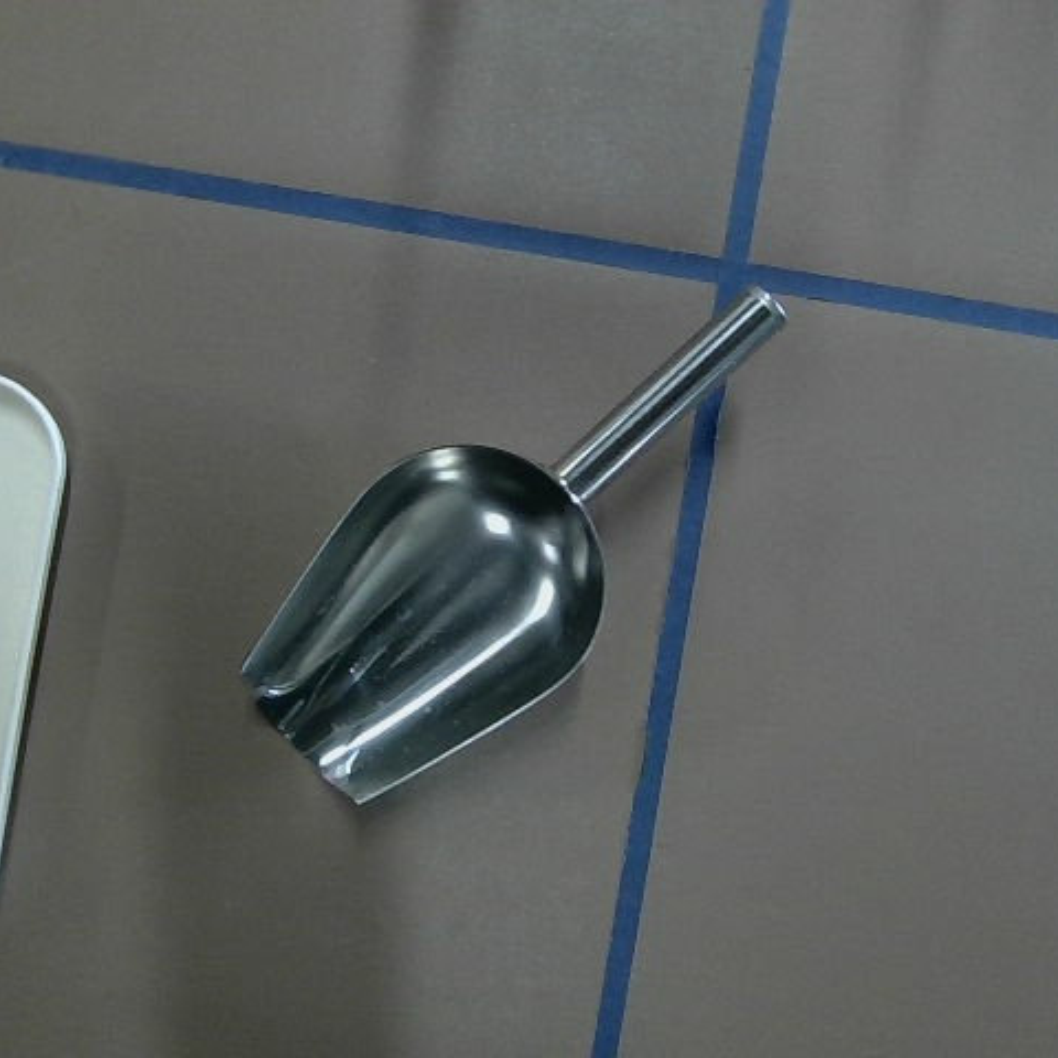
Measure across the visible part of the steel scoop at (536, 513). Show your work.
Real span ≈ 23.7 cm
Edges: (299, 751), (759, 291)
Apparent span = √((759 - 299)² + (751 - 291)²) = 651 px
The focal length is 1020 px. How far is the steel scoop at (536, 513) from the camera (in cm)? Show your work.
Depth = focal length · real span / apparent span = 1020 · 23.7 / 651 = 37.1 cm
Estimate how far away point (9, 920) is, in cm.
39.8
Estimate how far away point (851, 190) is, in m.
0.40
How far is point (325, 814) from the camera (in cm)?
39.9
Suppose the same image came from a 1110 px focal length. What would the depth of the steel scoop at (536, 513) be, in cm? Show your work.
Depth = focal length · real span / apparent span = 1110 · 23.7 / 651 = 40.4 cm
